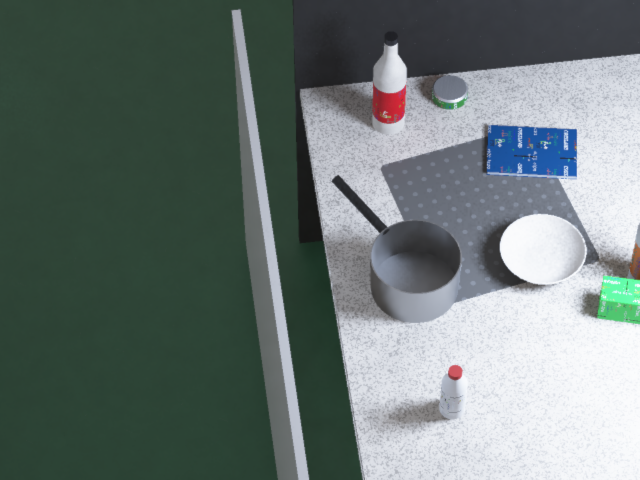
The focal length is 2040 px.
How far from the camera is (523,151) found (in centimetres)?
472.2

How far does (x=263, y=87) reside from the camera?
5.673 meters

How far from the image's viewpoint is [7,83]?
568.8 centimetres

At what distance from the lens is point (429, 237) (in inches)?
177.70

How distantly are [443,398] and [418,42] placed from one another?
0.946 m

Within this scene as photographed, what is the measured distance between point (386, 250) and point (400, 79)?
1.318ft

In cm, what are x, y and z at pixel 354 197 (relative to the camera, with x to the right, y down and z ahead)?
(7.6, -9.4, 449.2)

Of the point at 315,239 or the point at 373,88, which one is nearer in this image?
the point at 373,88

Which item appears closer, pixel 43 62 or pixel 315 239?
pixel 315 239

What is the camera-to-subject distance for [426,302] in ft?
14.405

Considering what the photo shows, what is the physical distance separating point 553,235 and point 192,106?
56.01 inches

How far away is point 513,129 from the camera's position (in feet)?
15.620

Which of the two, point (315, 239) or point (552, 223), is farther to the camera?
point (315, 239)

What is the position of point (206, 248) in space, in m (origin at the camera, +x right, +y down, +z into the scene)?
(-0.298, 0.022, 5.346)

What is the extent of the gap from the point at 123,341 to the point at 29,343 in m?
0.239

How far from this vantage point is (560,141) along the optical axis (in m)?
4.739

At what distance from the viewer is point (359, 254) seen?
4.565 m

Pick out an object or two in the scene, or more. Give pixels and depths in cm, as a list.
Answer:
- bottle (453, 393): 422.6 cm
